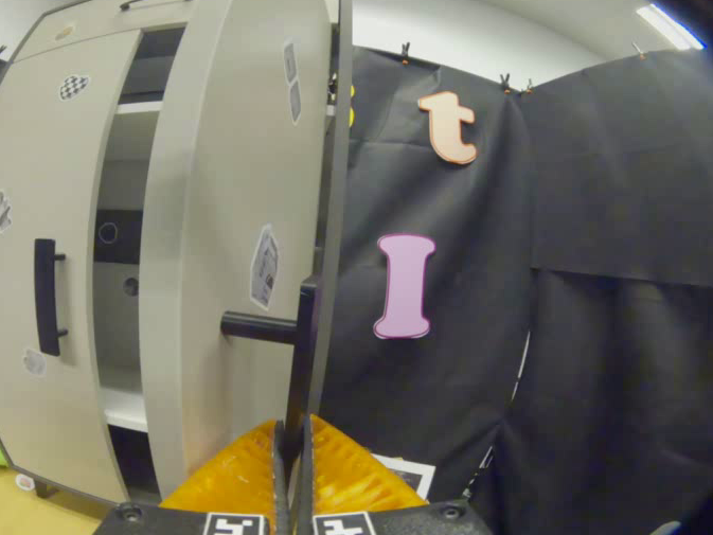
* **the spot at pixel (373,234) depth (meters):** 0.927
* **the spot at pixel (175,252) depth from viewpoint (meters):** 0.087
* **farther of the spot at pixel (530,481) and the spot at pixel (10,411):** spot at pixel (530,481)
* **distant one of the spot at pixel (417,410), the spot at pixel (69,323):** spot at pixel (417,410)
